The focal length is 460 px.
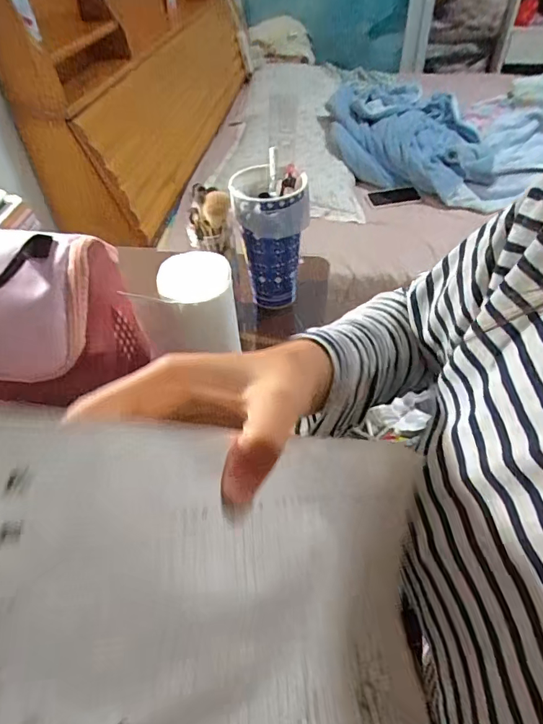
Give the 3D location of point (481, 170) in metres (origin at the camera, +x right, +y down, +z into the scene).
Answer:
(0.623, -0.568, 1.370)

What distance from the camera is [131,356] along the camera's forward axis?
19.35 inches

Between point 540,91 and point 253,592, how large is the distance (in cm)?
204.6

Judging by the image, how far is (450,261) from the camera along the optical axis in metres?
0.347

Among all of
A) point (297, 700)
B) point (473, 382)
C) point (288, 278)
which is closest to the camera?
point (297, 700)

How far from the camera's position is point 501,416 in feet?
0.798

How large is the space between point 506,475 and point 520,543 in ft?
0.101

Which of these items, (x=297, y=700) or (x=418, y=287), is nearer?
(x=297, y=700)

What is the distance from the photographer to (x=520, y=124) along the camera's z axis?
157.7 centimetres

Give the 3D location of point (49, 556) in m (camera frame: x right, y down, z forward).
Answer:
(-0.061, 0.053, 0.126)

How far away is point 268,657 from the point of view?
202 mm

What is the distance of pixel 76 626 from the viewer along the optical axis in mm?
131

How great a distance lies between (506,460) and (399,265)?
3.388 ft

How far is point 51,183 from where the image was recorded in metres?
1.213

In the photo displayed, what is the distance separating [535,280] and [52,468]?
23.6 cm

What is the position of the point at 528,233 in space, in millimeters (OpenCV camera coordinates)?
(140, -70, 253)

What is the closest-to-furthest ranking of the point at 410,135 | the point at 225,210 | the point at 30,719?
the point at 30,719
the point at 225,210
the point at 410,135

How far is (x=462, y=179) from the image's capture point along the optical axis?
4.482ft

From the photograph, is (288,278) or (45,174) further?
(45,174)

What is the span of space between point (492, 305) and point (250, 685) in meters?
0.225

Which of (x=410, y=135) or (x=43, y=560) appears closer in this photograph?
(x=43, y=560)

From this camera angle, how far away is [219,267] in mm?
490

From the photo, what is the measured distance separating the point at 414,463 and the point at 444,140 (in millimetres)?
1444
